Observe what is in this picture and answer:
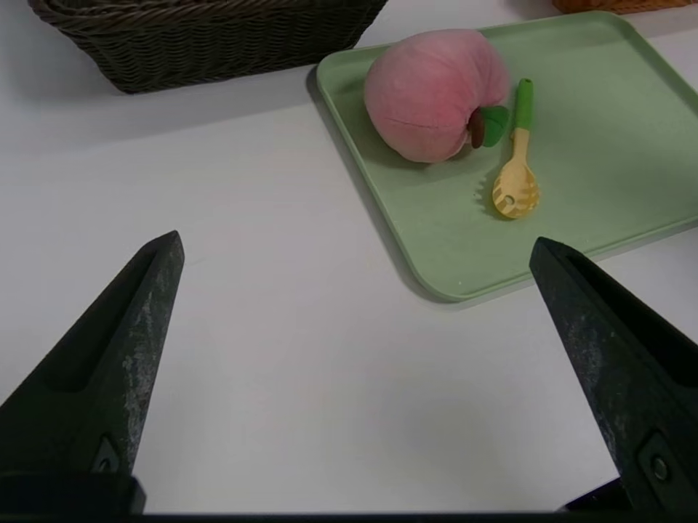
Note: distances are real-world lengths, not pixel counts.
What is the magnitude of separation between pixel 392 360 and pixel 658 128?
37.4 centimetres

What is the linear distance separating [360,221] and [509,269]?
122 millimetres

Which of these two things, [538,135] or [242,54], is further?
[538,135]

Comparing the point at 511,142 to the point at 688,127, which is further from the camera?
the point at 688,127

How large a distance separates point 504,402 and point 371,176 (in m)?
0.201

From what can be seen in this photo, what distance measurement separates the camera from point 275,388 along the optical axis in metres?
0.304

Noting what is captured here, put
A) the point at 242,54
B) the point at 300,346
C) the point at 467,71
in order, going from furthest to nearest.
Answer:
the point at 242,54 > the point at 467,71 > the point at 300,346

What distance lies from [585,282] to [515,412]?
0.243 meters

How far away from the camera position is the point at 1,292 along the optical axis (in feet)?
0.988

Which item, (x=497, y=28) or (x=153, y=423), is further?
(x=497, y=28)

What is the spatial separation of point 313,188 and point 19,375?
0.244m

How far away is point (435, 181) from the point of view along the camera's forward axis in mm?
403

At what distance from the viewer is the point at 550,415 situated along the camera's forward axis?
12.87 inches

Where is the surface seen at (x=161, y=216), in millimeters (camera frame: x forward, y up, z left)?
(348, 35, 143)

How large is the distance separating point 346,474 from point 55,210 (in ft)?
0.919

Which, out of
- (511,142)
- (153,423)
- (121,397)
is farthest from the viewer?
(511,142)

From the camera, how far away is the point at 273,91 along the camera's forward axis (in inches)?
16.77

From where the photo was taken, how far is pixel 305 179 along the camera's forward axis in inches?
15.18

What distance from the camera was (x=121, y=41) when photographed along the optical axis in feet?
1.072

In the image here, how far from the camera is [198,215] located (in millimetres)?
353

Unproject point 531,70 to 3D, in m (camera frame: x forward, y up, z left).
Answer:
(0.494, 0.196, -0.187)

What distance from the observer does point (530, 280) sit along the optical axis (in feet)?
1.228

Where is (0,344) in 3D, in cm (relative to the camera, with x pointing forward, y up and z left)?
(28.6, -5.4, 22.5)
